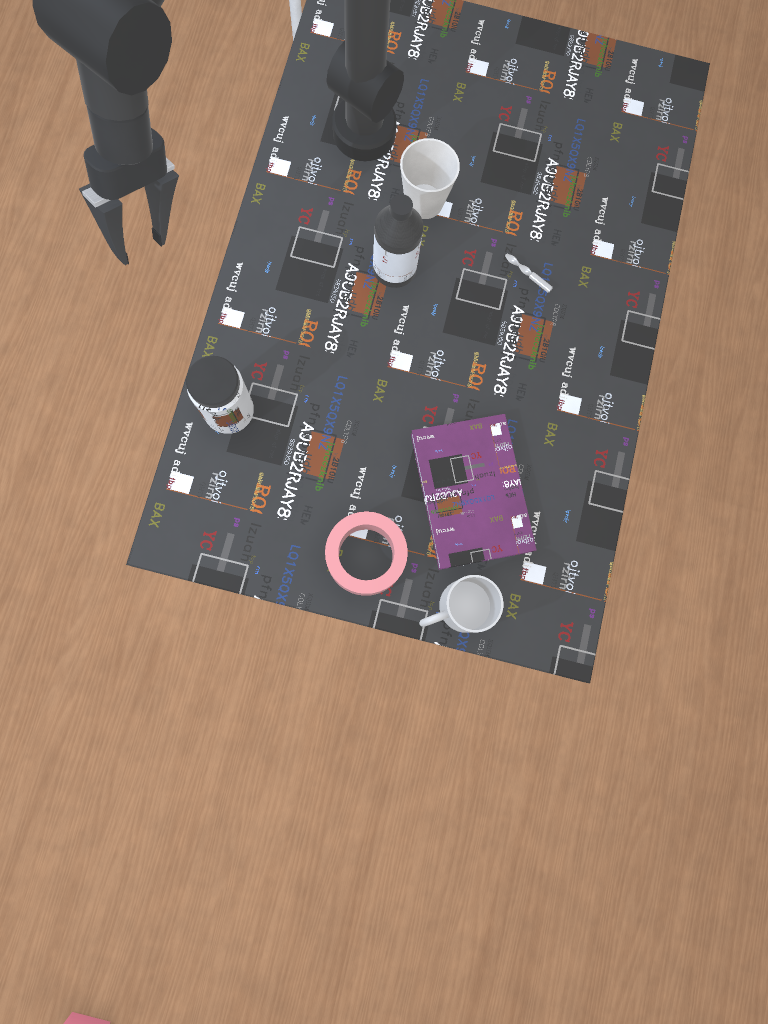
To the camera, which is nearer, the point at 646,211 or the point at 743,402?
the point at 646,211

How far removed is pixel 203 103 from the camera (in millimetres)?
2024

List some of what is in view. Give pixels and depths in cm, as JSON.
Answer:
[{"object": "mug", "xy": [469, 605], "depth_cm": 99.2}]

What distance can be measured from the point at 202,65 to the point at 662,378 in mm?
1592

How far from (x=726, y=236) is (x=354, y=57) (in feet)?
4.920

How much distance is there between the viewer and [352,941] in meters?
1.663

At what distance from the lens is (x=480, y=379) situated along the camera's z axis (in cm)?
105.4

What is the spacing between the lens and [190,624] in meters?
1.772

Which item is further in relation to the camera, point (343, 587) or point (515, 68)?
point (515, 68)

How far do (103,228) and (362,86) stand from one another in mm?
445

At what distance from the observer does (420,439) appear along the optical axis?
3.329 ft

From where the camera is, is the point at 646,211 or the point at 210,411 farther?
the point at 646,211

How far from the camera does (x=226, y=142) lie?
78.98 inches

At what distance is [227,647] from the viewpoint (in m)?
1.766

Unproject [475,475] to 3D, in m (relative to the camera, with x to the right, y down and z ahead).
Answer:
(0.131, -0.052, 1.009)

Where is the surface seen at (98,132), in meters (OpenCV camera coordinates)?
(-0.272, -0.361, 0.672)

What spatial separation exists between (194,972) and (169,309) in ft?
5.401

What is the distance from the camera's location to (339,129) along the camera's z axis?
107.7 centimetres
